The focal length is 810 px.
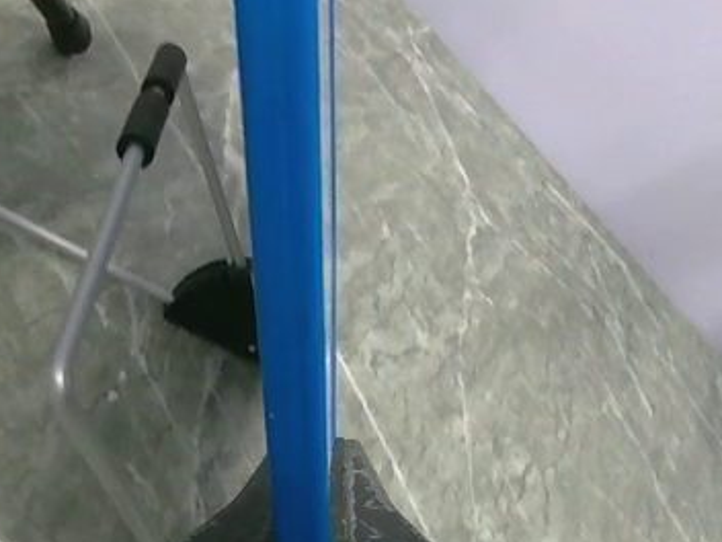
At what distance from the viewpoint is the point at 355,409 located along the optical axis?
0.373 meters

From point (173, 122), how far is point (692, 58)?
47.3 centimetres

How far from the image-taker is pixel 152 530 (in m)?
0.271

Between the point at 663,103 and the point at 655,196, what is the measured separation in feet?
0.265

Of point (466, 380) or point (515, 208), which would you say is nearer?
point (466, 380)

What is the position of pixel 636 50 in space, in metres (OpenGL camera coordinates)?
(0.236, 0.187, -0.710)

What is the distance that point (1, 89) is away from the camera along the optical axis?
0.358 m

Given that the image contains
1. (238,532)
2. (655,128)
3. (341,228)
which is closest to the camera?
(238,532)

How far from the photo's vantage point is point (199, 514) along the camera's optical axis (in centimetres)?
28.6

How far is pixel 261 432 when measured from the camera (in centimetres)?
32.9

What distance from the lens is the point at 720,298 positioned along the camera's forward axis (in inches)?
29.18

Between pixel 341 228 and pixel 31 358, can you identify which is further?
pixel 341 228

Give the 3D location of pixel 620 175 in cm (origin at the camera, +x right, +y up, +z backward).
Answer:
(23.7, 8.6, -74.8)

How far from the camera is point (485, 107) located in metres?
0.714

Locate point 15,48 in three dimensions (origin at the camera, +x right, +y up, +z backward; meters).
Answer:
(-0.159, 0.102, -0.381)

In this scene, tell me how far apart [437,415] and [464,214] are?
0.643 feet

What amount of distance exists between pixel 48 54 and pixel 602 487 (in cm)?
37.8

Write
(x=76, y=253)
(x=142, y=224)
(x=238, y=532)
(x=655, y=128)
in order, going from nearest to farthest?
(x=238, y=532), (x=76, y=253), (x=142, y=224), (x=655, y=128)

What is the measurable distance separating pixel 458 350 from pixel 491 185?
0.203 meters

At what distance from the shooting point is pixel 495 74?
758mm

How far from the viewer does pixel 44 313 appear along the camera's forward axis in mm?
299

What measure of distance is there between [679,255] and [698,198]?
0.055 meters

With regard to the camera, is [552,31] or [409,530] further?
[552,31]
